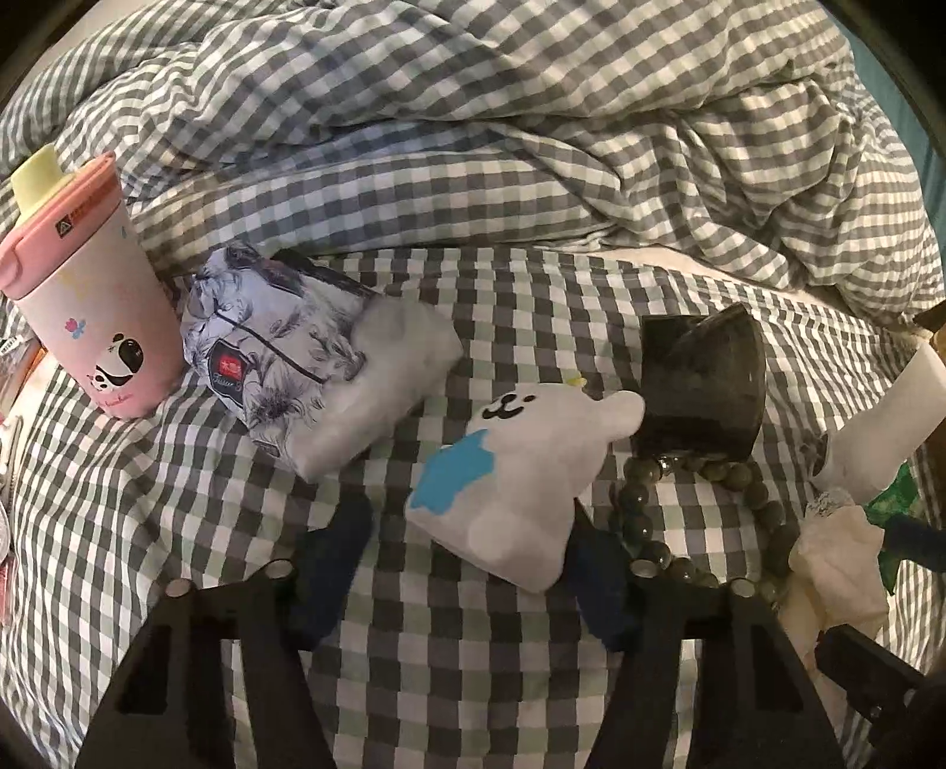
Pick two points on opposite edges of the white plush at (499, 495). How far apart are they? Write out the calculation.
Physical span ~ 5.2 cm
Opposite edges: (466, 561), (559, 383)
Span in pixels = sqrt((559 - 466)**2 + (561 - 383)**2) = 201 px
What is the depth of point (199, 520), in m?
0.111
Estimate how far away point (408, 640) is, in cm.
9.3
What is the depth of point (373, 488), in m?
0.123
